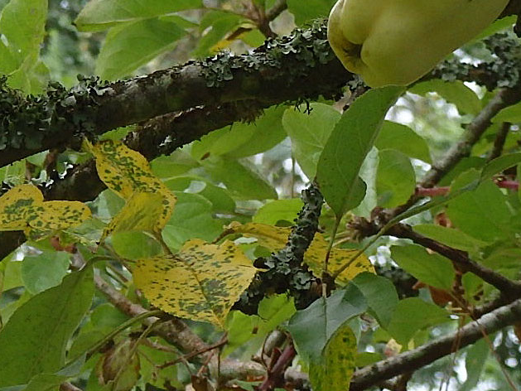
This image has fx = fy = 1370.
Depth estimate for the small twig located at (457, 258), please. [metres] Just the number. 0.764
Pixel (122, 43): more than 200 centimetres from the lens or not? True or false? false
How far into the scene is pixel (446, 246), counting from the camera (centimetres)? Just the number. 78.2
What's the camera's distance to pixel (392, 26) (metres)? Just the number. 0.499
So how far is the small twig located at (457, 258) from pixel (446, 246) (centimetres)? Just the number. 1.9
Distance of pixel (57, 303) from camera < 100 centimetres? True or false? true
